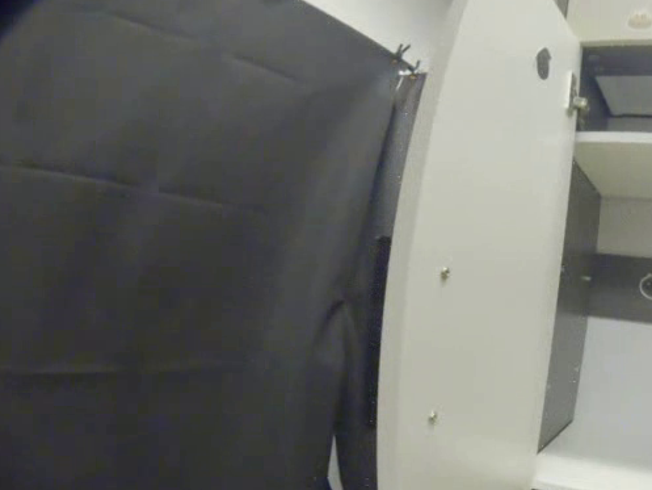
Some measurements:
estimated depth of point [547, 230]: 15.0 inches
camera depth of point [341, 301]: 49.1 inches
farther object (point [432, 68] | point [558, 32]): Point [558, 32]
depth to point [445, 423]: 10.6 inches
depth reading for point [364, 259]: 51.5 inches
